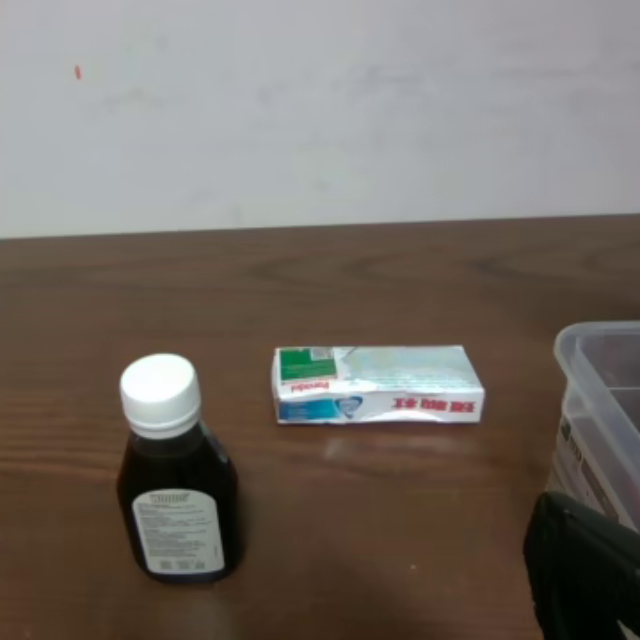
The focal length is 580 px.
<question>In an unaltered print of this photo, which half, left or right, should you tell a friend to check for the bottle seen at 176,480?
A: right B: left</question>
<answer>B</answer>
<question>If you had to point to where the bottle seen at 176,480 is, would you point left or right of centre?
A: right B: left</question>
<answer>B</answer>
